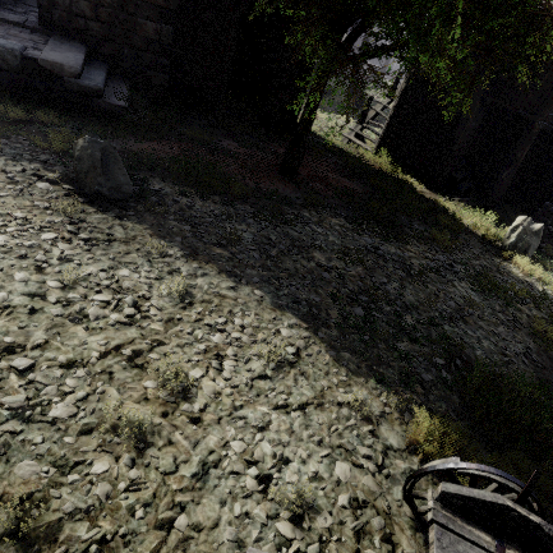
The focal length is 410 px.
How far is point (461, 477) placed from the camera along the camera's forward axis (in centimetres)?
460

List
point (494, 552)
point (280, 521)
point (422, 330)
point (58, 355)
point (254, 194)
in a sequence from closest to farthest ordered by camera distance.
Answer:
1. point (494, 552)
2. point (280, 521)
3. point (58, 355)
4. point (422, 330)
5. point (254, 194)

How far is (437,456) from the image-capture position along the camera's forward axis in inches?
184

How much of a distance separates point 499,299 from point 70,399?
366 inches

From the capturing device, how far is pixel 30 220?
6347mm

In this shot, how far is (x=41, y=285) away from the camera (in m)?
5.26

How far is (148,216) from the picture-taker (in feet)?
24.7

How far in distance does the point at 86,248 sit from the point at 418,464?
5291 millimetres

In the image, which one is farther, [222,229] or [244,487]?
[222,229]

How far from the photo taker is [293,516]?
146 inches

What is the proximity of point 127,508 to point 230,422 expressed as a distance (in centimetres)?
127

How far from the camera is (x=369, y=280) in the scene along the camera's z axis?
8187 millimetres

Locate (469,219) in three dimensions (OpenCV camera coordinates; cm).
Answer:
(668, -196, 1356)

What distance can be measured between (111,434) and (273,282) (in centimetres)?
371

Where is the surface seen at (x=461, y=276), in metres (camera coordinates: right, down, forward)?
(4.72, 0.01, 9.96)

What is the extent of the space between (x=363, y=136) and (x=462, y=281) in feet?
37.4

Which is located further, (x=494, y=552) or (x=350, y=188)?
(x=350, y=188)

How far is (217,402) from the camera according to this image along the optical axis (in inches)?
178

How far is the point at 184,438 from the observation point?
13.3ft

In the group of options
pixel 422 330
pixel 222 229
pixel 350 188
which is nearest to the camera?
pixel 422 330

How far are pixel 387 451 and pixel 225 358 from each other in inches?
88.9

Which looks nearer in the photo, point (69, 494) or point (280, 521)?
point (69, 494)

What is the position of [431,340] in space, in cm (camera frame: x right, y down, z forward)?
(276, 114, 698)
